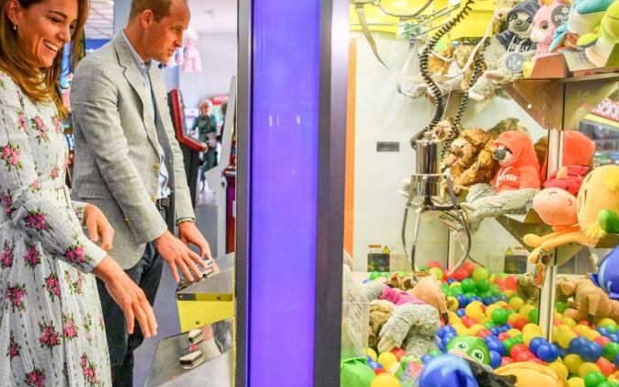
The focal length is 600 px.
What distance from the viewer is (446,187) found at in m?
1.95

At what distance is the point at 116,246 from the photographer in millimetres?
1889

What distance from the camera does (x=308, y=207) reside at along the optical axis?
1.11m

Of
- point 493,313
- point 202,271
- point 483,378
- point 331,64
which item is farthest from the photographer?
point 493,313

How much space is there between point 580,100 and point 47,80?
1908mm

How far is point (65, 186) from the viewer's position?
1453 millimetres

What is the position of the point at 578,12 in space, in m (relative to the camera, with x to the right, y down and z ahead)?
(0.78, -0.53, 1.82)

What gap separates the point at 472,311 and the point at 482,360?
81cm

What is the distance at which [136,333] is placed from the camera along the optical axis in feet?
7.29

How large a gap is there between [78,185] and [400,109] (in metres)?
1.90

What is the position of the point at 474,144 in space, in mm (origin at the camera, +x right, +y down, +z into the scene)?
(813, -243, 3056)

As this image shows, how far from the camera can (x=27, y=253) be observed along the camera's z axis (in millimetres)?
1307

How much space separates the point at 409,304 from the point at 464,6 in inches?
41.3

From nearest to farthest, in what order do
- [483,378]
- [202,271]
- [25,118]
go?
[25,118]
[483,378]
[202,271]

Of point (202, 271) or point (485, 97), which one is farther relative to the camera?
point (485, 97)

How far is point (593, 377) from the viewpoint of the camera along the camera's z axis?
217cm

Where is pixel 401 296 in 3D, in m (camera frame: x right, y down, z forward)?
(0.37, 0.42, 2.48)

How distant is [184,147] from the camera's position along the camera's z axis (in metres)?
5.55

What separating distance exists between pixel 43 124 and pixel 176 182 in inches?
32.4

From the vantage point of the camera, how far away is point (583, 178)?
2.22m

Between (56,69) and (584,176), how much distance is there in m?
1.86

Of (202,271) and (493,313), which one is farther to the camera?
(493,313)

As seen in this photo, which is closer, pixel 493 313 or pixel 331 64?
pixel 331 64
